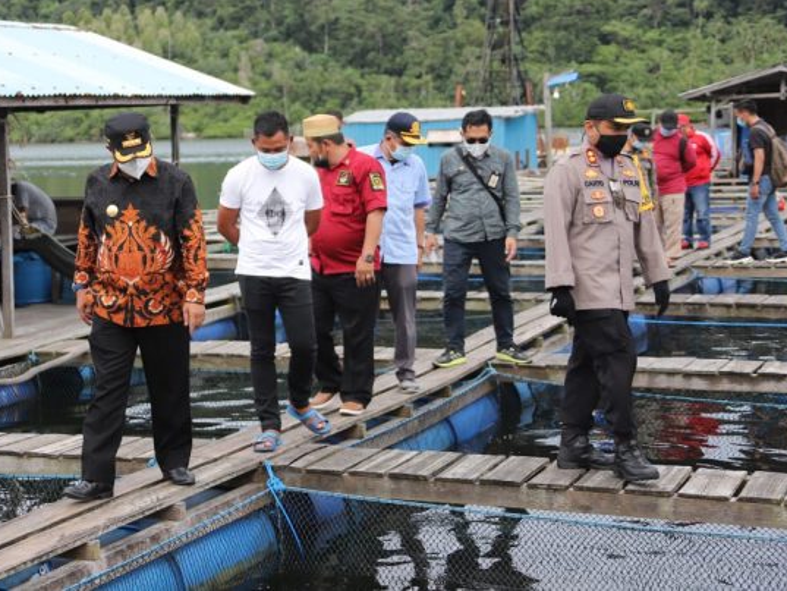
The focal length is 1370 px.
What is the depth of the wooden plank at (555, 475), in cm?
669.5
